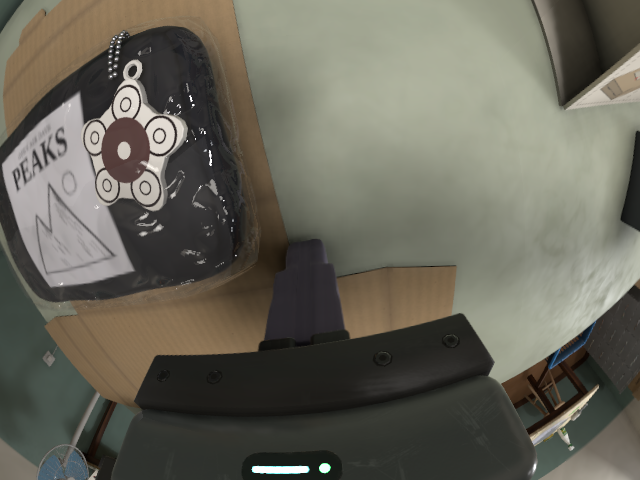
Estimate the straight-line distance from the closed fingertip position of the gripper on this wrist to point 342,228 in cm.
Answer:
2.8

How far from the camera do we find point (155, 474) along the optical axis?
3.1 centimetres

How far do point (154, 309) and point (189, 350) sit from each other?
0.04m

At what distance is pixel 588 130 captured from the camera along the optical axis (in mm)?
119

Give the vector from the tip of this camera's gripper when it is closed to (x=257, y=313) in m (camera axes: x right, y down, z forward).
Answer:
(-0.035, 0.036, 0.013)

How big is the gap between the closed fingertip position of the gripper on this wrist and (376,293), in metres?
0.05

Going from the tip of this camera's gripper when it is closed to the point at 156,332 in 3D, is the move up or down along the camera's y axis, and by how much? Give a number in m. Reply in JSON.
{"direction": "down", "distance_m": 0.062}

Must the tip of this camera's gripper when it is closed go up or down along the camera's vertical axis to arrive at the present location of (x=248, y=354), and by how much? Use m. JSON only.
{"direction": "down", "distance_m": 0.019}

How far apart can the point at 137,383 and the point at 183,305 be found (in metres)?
0.16

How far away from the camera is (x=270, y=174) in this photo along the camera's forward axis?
0.13 m

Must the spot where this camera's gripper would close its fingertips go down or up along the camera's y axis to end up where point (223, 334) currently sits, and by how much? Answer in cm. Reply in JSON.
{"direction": "down", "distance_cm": 5.6}

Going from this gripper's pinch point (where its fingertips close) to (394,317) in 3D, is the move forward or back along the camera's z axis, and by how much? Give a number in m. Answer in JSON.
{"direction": "forward", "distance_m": 0.021}

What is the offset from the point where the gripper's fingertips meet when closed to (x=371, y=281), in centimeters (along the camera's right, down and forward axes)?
(3.8, 1.3, 0.7)

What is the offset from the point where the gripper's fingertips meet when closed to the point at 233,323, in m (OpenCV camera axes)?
(-0.054, 0.046, 0.016)

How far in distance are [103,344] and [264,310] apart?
18.6 cm

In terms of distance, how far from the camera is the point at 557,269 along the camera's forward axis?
174 mm

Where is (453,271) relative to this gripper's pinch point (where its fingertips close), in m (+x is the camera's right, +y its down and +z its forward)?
(0.097, 0.009, 0.008)

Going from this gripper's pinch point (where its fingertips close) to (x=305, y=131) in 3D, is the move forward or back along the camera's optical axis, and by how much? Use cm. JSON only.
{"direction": "back", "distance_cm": 3.0}

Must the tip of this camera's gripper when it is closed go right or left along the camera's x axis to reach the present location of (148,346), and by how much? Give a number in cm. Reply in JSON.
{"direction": "left", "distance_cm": 14.2}

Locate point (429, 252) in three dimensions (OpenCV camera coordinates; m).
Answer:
(0.069, 0.008, 0.156)
